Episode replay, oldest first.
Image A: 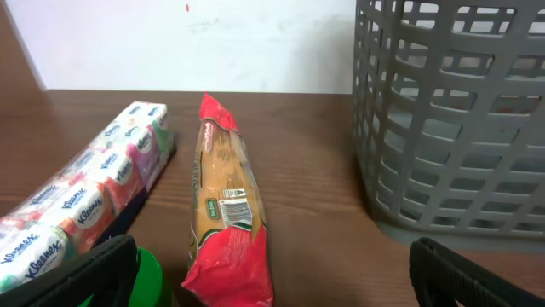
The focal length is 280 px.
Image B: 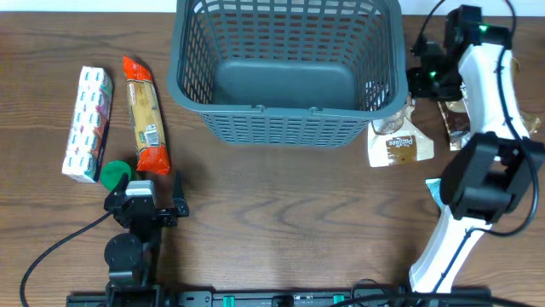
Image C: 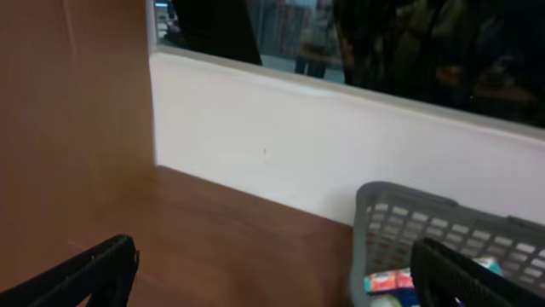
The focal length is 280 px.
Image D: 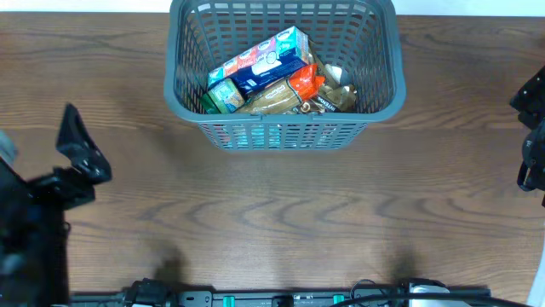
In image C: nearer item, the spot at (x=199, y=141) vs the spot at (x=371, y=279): spot at (x=371, y=279)
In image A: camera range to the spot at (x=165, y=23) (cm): 54.1
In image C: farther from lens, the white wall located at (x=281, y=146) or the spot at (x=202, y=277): white wall located at (x=281, y=146)
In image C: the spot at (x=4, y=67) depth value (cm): 42.7
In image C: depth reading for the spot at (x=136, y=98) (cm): 73.0
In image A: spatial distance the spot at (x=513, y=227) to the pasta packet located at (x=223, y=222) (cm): 24.8
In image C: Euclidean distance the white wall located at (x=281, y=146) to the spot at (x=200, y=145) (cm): 25.7
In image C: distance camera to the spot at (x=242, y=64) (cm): 71.9
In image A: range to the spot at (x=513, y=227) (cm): 23.3
